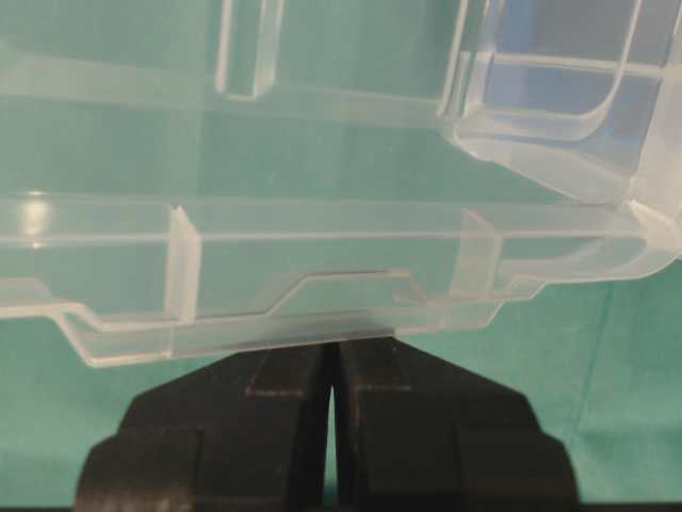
The scene depth at the spot at pixel (112, 406) is 13.4 in.
A straight line from the spot at pixel (613, 352) to the spot at pixel (112, 406) would be 11.1 in long.
Of the spot at pixel (564, 405) and the spot at pixel (117, 399), the one in front from the camera's view is the spot at pixel (117, 399).
The picture puts the spot at pixel (643, 429) at a depth of 17.1 in.
Measured from the camera, the spot at pixel (25, 369) is 12.7 in away.
Between the spot at pixel (571, 426) and the spot at pixel (643, 429), the distance is 2.1 in.
Along the camera's viewing axis, the spot at pixel (571, 426) is 16.5 in out.
The spot at pixel (613, 352) has a depth from the camera of 16.1 in.
